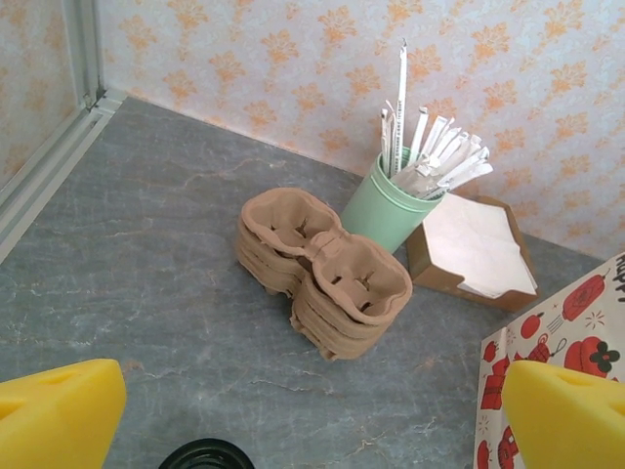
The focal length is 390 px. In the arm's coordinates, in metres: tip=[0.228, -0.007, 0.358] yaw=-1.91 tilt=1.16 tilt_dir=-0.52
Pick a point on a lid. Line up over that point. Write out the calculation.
Lid: at (204, 455)
Where the gripper would land: below the picture
Offset right in the picture ~ 0.014 m
Offset up in the picture ~ 0.026 m
Picture right, in the arm's axes = (cos(yaw), sin(yaw)) = (cos(-1.91), sin(-1.91)) = (-0.333, -0.943)
Picture up, in the arm's axes = (-sin(yaw), cos(yaw)) = (0.943, -0.333)
Move = offset right * picture right + offset up * picture up = 0.014 * (-0.333, -0.943) + 0.026 * (0.943, -0.333) = (0.020, -0.022) m
Goal = tip + move = (0.228, -0.007) + (0.020, -0.022) = (0.248, -0.029) m
Length of the move = sqrt(0.020**2 + (-0.022)**2) = 0.030 m
Lined up before the move (within 0.02 m)? 0.030 >= 0.02, so no
